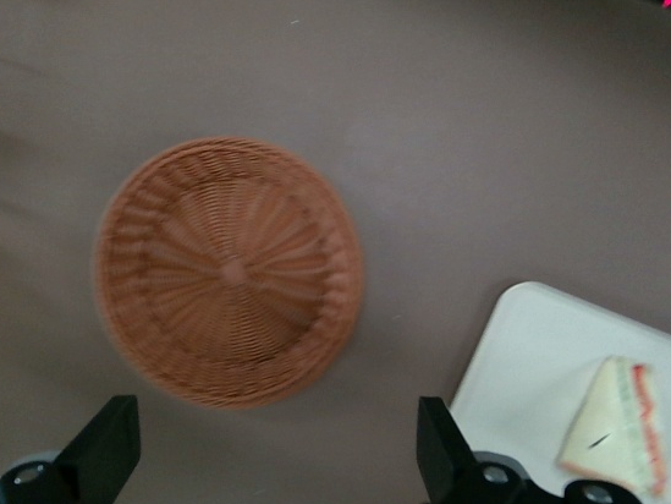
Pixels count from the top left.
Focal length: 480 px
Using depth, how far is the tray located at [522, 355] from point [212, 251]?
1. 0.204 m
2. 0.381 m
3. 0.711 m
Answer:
2. 0.381 m
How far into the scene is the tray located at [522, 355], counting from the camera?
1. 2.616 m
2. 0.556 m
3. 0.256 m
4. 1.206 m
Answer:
2. 0.556 m
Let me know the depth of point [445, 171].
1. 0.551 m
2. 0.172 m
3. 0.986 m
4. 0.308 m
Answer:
1. 0.551 m
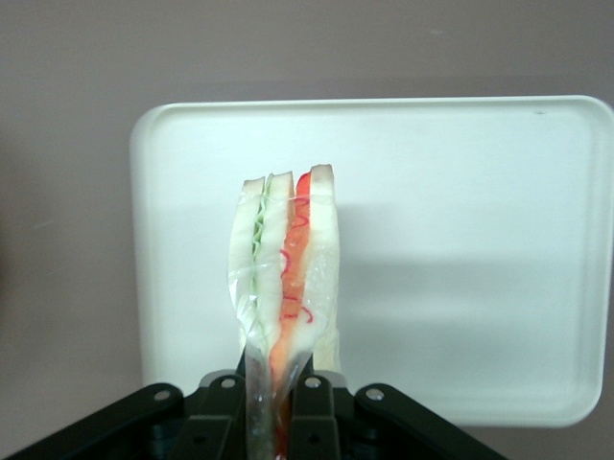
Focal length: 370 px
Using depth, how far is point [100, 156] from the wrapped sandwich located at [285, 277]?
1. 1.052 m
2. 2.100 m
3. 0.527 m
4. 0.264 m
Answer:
4. 0.264 m
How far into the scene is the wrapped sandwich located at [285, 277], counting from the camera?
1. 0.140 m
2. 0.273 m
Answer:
1. 0.140 m
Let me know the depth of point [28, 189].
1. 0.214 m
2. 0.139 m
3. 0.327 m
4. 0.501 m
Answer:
3. 0.327 m
